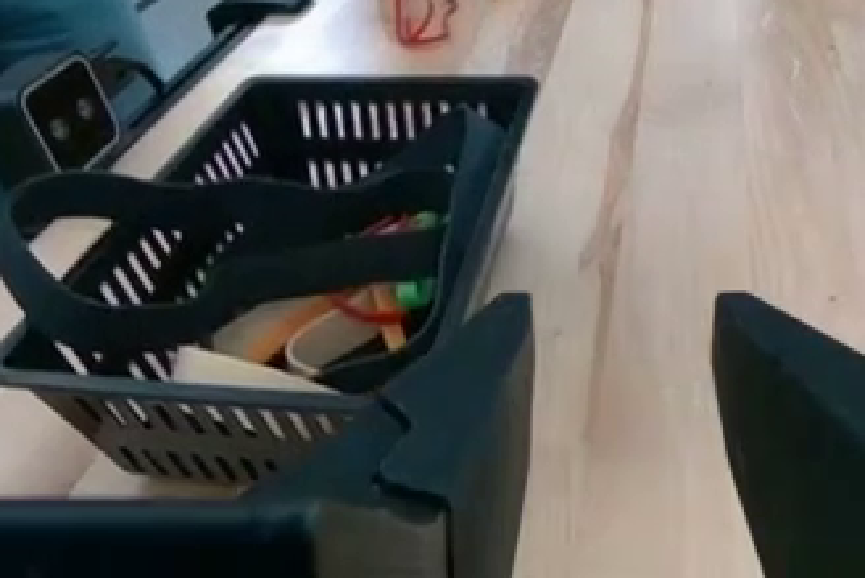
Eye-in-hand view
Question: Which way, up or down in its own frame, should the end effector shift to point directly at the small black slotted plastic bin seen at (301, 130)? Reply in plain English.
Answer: To aim directly at the small black slotted plastic bin seen at (301, 130), the end effector must shift, in its own frame, down.

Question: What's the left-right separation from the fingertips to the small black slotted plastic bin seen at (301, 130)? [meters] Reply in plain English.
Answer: In the left-right direction, the small black slotted plastic bin is displaced from the claw by 0.099 metres left.

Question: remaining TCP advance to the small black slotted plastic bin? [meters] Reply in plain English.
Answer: Counting only the direction the gripper points, the small black slotted plastic bin is ahead of the jaw tips by 0.212 metres.

